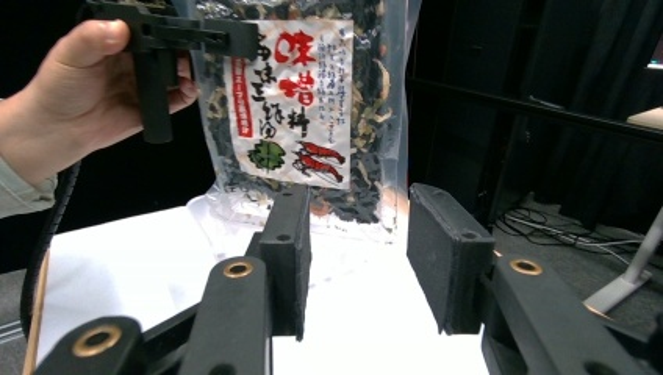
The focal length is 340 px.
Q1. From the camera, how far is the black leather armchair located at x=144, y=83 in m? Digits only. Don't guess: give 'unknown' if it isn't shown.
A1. unknown

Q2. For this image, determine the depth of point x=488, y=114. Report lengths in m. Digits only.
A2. 1.504

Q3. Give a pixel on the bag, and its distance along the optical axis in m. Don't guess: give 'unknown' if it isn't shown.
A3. x=305, y=117, 0.249 m

